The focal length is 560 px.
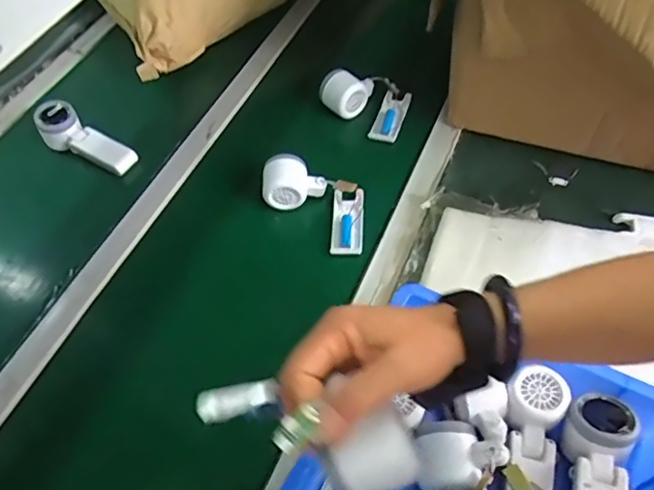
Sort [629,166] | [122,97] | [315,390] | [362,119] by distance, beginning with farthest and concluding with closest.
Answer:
[122,97] > [362,119] > [629,166] > [315,390]

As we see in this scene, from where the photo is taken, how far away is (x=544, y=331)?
1.220 ft

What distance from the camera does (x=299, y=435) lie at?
318mm

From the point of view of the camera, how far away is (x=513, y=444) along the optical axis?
1.708 feet

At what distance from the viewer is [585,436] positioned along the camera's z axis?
0.503 metres

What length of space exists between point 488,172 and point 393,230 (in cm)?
16.2

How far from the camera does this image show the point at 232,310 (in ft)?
2.645

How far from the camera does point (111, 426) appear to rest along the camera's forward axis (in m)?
0.792

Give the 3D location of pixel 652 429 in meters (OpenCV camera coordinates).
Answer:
(0.297, 0.169, 0.513)

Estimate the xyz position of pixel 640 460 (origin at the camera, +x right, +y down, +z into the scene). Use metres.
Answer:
(0.291, 0.200, 0.521)

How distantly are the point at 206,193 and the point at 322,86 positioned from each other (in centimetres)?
23.7

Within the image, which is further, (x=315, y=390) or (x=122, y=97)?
(x=122, y=97)

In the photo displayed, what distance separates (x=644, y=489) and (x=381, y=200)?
1.542 feet

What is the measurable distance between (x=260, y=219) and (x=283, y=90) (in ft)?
0.756

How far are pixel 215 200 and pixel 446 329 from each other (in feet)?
1.702

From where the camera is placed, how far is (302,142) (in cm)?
83.8

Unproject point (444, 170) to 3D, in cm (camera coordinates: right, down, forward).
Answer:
(16.3, -10.4, 77.9)

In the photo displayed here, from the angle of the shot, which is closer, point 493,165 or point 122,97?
point 493,165

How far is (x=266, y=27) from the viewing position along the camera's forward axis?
1016mm

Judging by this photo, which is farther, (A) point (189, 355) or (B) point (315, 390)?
(A) point (189, 355)

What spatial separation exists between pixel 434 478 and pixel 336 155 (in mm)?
485

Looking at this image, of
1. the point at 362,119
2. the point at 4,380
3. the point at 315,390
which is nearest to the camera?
the point at 315,390

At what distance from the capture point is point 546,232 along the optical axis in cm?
68.8
